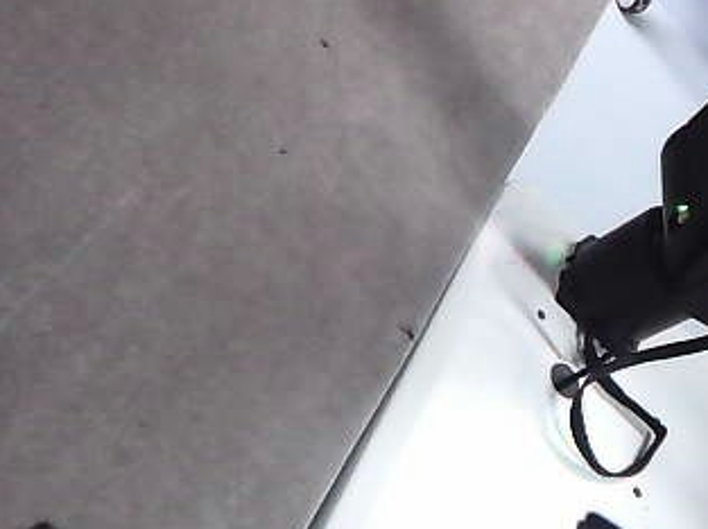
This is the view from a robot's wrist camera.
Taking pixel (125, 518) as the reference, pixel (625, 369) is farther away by 21 cm.
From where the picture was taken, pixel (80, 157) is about 42 cm away.
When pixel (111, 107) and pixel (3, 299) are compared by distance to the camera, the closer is pixel (3, 299).
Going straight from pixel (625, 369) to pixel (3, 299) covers 35 cm.
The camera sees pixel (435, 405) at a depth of 49 cm.
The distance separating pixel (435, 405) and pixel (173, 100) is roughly 19 cm.
